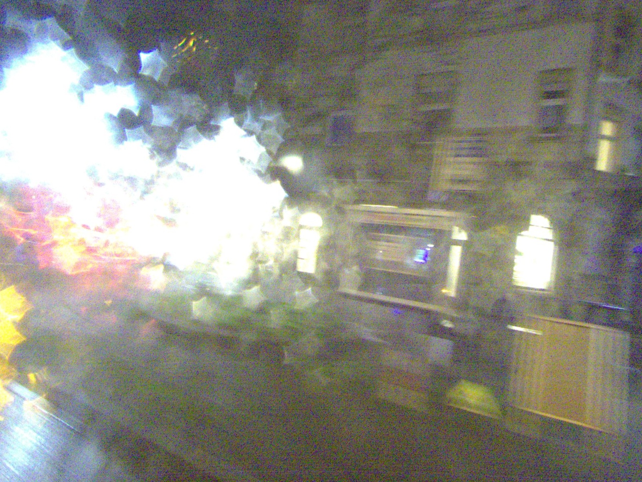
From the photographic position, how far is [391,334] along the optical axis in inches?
305

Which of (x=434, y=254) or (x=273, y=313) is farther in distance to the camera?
(x=273, y=313)

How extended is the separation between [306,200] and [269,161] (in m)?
9.14

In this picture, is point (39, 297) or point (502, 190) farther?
point (502, 190)

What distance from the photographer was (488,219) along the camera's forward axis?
12.7m

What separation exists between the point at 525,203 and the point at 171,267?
1272 cm

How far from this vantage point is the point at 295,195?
16.4 meters

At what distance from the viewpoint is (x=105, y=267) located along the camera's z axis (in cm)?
1225

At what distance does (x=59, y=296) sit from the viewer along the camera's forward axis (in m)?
7.14

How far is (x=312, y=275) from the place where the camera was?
16142 millimetres

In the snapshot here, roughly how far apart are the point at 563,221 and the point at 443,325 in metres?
11.9

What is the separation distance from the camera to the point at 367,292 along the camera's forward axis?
4.80 m

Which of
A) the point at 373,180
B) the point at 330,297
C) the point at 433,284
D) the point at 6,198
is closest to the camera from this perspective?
the point at 433,284

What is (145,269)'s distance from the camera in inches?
493

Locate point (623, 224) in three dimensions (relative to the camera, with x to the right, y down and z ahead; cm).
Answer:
(1132, -58, 1541)

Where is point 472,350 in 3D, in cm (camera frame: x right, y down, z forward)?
(273, 191, 725)

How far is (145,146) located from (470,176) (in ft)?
27.3

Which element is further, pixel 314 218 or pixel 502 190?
pixel 314 218

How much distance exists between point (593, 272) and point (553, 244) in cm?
272

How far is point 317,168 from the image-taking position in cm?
1582

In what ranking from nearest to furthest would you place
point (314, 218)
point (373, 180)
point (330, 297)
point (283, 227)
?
point (330, 297) → point (373, 180) → point (283, 227) → point (314, 218)

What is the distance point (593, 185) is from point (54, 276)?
57.2 feet

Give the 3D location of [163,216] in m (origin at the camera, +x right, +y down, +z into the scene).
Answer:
(-5.14, -0.77, 12.68)
